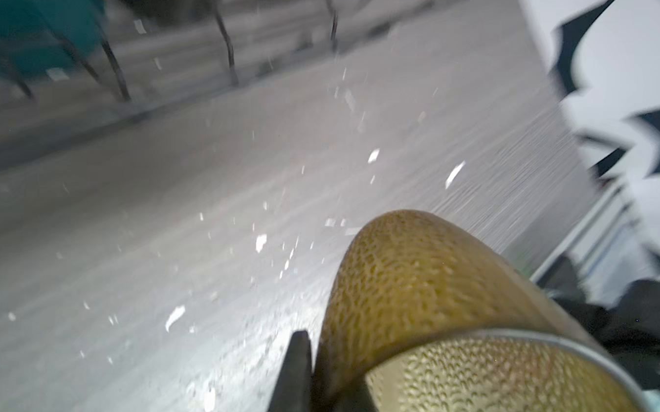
Looking at this photo, is the spot at (397, 75) or the spot at (86, 23) farther from where the picture was taken?
a: the spot at (86, 23)
b: the spot at (397, 75)
b
Which object, the spot at (496, 27) or the spot at (27, 92), has more distance to the camera?
a: the spot at (496, 27)
b: the spot at (27, 92)
a
Say which is more distant from the camera: the spot at (202, 164) or the spot at (341, 142).
a: the spot at (341, 142)
b: the spot at (202, 164)
a
Can you tell how far the spot at (186, 47) is from the camera?
a: 14.0 centimeters
b: 5.1 centimeters
c: 8.4 centimeters
d: 23.3 centimeters
d
How far does the spot at (202, 164) sit from the spot at (186, 47)?
a: 8.5 centimeters
b: 5.5 centimeters
c: 3.5 centimeters
a
Let me check the distance from the spot at (86, 23) to the spot at (341, 142).
a: 20.4 centimeters
b: 164.5 centimeters
c: 82.0 centimeters
d: 40.9 centimeters
a
If I drew a straight line from the spot at (496, 27) to the spot at (27, 92), how long would it be?
a: 122.9 centimeters
b: 79.6 centimeters
c: 51.5 centimeters
c
